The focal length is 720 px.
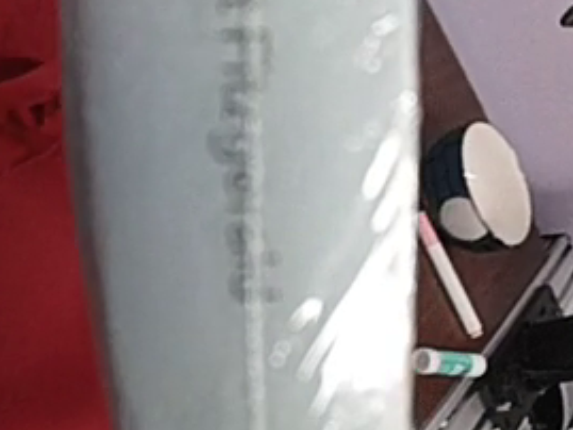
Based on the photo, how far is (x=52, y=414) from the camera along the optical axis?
29.0cm

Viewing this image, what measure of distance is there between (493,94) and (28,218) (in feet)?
1.988

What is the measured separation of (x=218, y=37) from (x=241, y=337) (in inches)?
0.66

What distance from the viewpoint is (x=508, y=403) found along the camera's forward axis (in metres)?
0.615

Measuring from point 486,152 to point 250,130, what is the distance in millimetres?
593

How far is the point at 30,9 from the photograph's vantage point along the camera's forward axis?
0.337m

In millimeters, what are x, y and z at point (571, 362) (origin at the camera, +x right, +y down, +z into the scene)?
(257, 127, 600)

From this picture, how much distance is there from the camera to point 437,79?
720mm

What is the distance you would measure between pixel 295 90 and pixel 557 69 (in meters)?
0.773

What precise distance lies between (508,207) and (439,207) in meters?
0.067

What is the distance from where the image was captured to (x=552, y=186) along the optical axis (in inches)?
31.62

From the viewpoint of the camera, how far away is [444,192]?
57.8 cm

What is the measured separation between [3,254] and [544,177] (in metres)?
0.665

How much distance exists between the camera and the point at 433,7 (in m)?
0.783

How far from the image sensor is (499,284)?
0.675m

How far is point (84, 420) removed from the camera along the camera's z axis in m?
0.299

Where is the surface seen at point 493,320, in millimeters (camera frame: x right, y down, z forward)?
(195, 96, 650)

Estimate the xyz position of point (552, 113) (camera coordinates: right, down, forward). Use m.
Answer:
(0.294, -0.118, 0.759)
